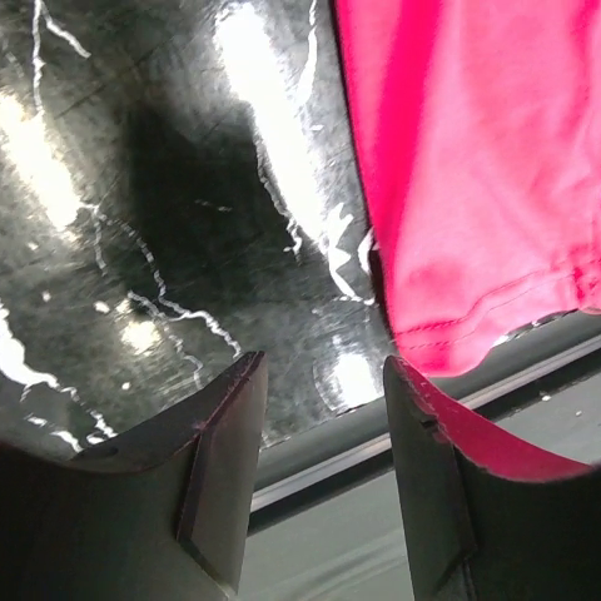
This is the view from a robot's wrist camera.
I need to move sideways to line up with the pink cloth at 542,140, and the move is 7 cm right.
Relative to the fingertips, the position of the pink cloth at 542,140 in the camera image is higher.
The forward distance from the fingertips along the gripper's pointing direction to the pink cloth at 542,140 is 6 cm.
